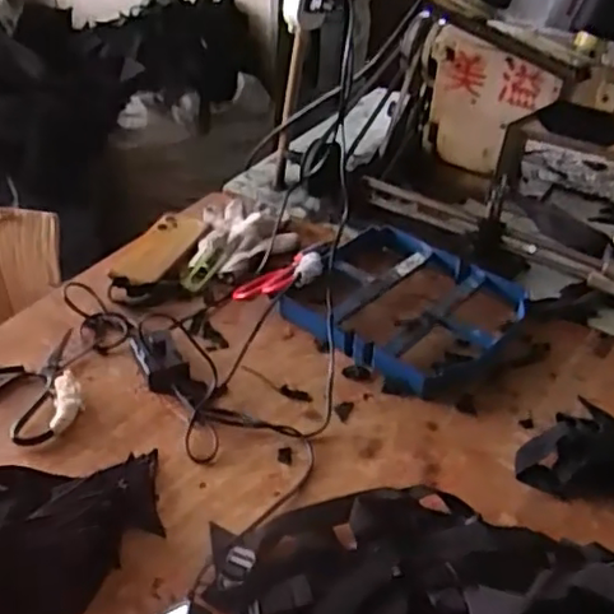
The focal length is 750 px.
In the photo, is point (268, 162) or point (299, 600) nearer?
point (299, 600)

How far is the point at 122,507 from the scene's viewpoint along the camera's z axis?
0.635 m

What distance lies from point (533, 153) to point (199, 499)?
34.18 inches

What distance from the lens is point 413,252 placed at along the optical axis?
3.150 ft

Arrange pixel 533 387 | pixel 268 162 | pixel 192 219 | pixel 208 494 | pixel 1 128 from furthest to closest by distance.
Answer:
pixel 1 128 → pixel 268 162 → pixel 192 219 → pixel 533 387 → pixel 208 494

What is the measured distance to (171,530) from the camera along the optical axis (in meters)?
0.661

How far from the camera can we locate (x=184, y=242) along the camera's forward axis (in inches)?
38.50

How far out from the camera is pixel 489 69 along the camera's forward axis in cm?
105.9

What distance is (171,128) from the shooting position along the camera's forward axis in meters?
1.565

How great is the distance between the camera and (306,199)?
3.597 ft

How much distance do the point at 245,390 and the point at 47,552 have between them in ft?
0.894

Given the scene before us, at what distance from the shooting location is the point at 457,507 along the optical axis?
64.6 centimetres

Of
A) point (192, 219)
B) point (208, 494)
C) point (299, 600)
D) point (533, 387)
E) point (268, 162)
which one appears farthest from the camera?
point (268, 162)

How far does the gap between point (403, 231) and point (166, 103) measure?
0.785m

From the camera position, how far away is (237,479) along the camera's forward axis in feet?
2.321

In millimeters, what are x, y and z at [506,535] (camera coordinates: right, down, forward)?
(166, 190, 620)

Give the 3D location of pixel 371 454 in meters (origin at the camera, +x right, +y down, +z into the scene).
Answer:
(0.064, 0.147, 0.743)

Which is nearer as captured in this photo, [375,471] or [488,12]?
[375,471]

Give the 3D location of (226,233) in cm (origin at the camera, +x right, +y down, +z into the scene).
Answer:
(-10.6, -9.6, 98.8)

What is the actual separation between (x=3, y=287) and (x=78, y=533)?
2.540 ft

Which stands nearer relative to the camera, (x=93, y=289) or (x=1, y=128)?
(x=93, y=289)

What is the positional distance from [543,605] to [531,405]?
10.65 inches

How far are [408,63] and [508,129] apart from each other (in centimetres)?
18.3
